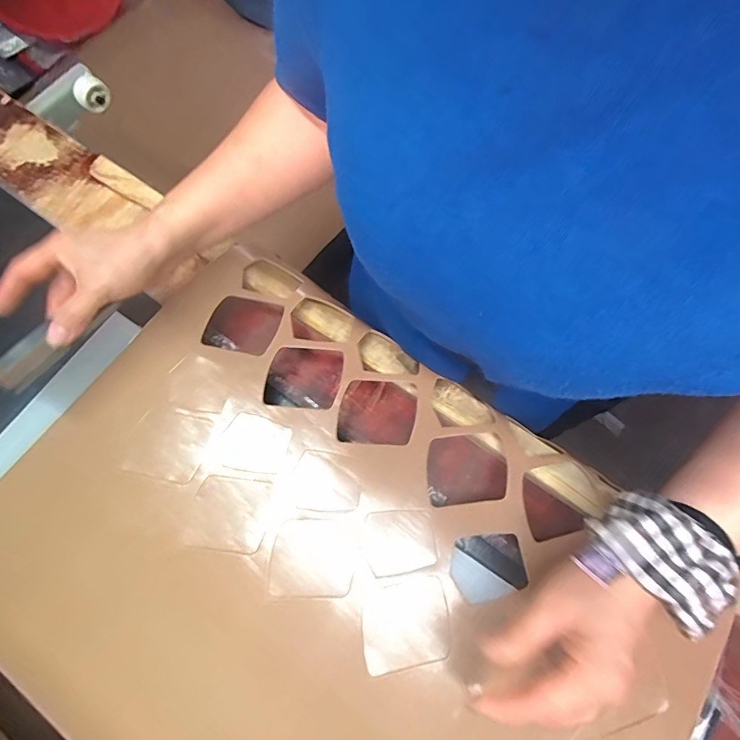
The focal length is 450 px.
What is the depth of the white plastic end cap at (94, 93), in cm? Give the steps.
Opposite edges: (76, 78), (106, 109)
Actual span ≈ 6.2 cm
Span in the image = √((106 − 76)² + (109 − 78)²) = 43 px
Depth = focal length × actual span / span in the image = 450 × 6.2 / 43 = 64.9 cm
